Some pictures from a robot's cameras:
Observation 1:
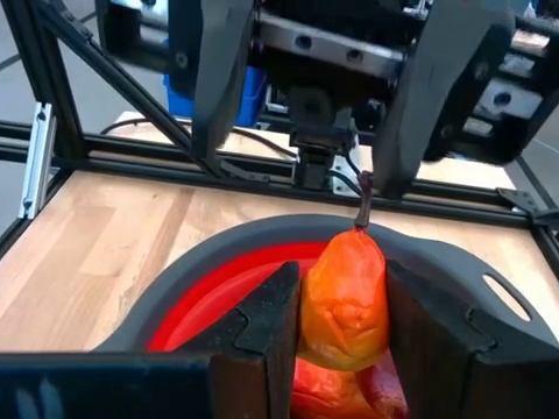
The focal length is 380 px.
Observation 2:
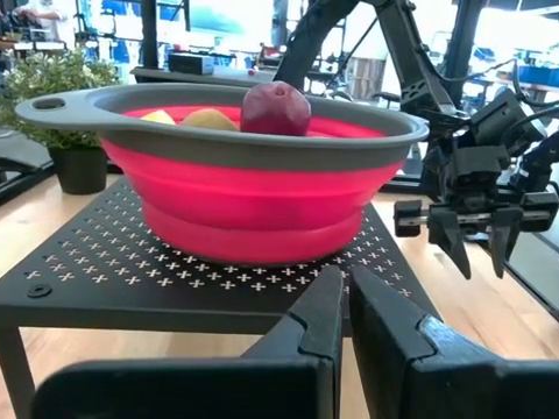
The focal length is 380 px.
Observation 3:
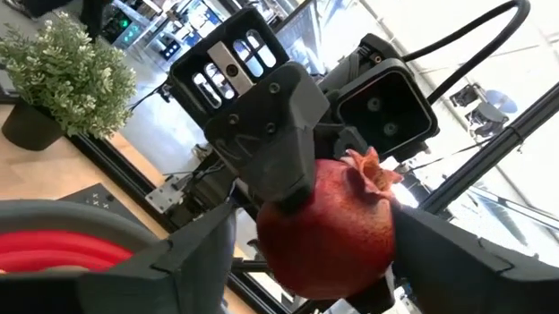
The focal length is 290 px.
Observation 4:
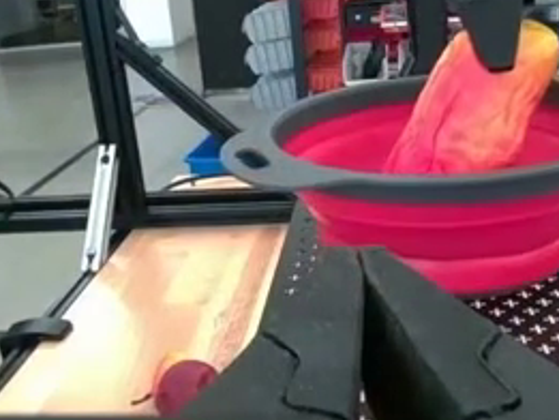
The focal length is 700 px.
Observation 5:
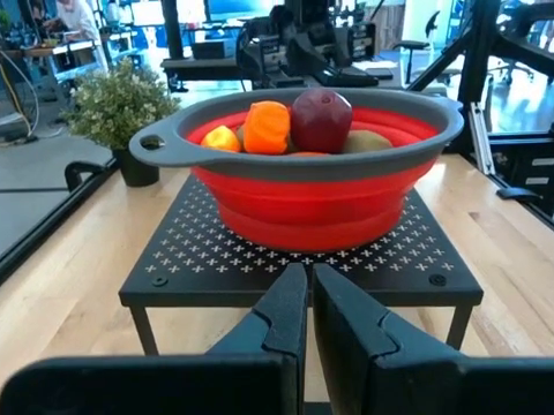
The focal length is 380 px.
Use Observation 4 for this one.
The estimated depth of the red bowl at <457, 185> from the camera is two hundred eighty-two millimetres.
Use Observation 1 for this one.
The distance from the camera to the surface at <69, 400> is thirty-seven millimetres.
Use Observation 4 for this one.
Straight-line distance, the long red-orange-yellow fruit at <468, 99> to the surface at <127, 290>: four hundred sixty-three millimetres.
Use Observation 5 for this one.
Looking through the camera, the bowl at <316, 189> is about two hundred one millimetres away.
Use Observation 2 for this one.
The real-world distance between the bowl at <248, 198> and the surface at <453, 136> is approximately four hundred eleven millimetres.
